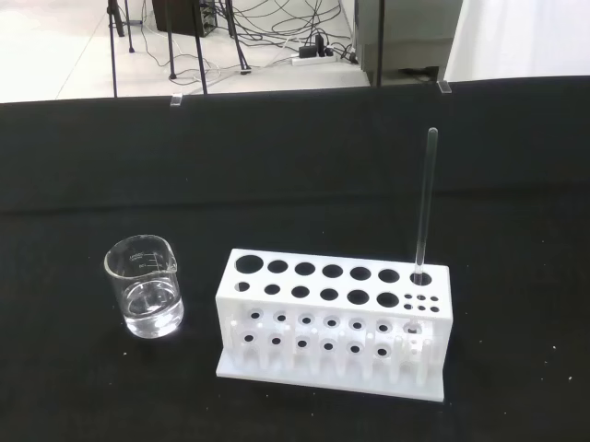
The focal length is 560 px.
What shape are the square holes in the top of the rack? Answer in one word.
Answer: Round.
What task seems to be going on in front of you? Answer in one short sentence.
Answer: It looks like a lab-style handling task, perhaps stirring with a glass rod, though nothing is being moved yet.
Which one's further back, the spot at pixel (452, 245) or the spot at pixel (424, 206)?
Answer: The spot at pixel (452, 245).
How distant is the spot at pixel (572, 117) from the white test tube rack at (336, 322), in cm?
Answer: 64.6cm.
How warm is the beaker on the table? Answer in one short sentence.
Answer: I can't tell the beaker's temperature from a photo.
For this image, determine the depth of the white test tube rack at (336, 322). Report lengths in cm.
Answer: 54.8cm.
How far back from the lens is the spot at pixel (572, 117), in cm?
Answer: 95.2cm.
